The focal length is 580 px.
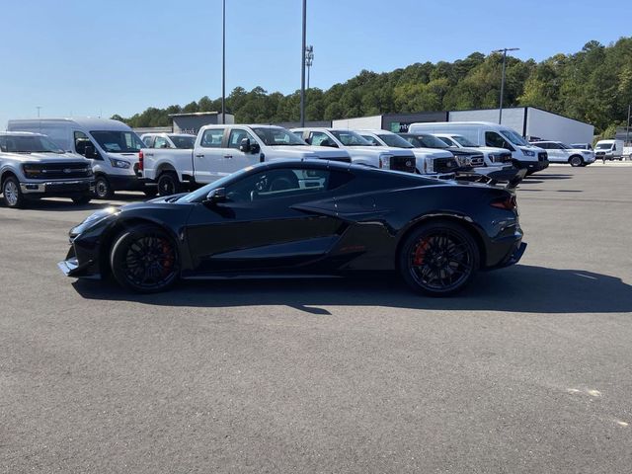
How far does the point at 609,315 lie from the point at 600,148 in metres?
59.4

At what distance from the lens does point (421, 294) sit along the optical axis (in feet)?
19.3

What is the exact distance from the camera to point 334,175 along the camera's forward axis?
6.04 metres

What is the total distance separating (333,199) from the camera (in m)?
5.91

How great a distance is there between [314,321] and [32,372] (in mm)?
2249

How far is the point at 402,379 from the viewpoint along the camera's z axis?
3.84 metres

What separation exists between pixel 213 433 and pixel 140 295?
309 centimetres

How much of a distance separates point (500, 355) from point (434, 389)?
0.83m

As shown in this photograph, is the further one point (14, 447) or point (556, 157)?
point (556, 157)

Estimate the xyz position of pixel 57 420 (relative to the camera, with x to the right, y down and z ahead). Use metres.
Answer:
(-1.49, 1.06, 3.32)

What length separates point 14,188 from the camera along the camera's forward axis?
46.8 ft

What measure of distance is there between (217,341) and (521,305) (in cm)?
297

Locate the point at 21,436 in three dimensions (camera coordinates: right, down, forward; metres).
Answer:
(-1.60, 1.09, 3.13)

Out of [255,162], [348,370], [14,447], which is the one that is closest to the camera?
[14,447]

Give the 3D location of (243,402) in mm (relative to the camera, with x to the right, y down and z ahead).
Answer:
(-446, 1015, 3535)

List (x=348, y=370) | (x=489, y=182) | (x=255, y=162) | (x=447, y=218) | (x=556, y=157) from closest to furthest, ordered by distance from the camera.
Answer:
(x=348, y=370) → (x=447, y=218) → (x=489, y=182) → (x=255, y=162) → (x=556, y=157)

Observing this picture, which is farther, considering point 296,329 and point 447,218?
point 447,218

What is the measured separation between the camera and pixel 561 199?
16188 mm

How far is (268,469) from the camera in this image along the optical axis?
9.29 feet

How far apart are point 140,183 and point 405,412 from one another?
14.2 meters

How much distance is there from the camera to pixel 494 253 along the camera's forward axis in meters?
5.83

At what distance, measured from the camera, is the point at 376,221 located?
5.80 meters

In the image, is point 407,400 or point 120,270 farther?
point 120,270
